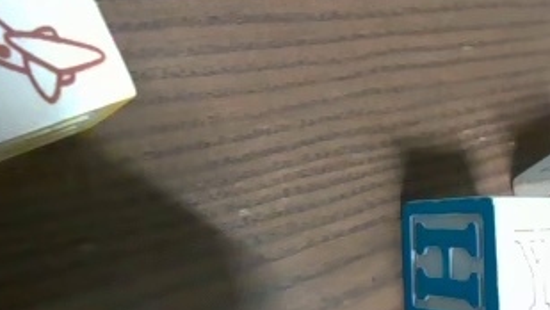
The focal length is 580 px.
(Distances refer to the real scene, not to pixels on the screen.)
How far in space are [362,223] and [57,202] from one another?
0.066m

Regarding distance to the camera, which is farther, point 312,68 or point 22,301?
point 312,68

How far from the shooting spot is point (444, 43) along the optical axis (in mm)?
158

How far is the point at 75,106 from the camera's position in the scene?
0.259 ft

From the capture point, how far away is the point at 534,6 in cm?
18.1

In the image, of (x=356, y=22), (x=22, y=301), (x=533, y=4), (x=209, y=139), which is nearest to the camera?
(x=22, y=301)

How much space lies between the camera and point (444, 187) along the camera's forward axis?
5.94 inches

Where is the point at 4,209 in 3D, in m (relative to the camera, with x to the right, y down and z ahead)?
(-0.044, 0.009, 0.101)

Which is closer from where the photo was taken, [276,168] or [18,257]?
[18,257]

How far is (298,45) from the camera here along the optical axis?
0.134m

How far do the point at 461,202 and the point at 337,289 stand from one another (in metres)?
0.034

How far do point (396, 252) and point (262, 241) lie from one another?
3.7 cm

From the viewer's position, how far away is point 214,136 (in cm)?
12.1

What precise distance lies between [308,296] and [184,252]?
0.030 meters

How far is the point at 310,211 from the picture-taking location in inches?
5.09

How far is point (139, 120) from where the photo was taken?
0.114 meters

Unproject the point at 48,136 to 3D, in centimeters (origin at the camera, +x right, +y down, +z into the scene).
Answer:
(-3.3, -0.2, 9.1)

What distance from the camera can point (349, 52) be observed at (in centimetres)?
14.1

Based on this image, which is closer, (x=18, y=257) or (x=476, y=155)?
(x=18, y=257)

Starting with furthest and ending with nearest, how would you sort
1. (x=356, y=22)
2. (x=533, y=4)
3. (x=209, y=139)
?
(x=533, y=4) > (x=356, y=22) > (x=209, y=139)

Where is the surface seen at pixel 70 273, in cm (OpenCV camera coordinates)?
(-3.5, 2.1, 10.4)

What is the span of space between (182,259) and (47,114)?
4.6cm

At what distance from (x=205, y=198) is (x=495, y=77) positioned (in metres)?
0.098
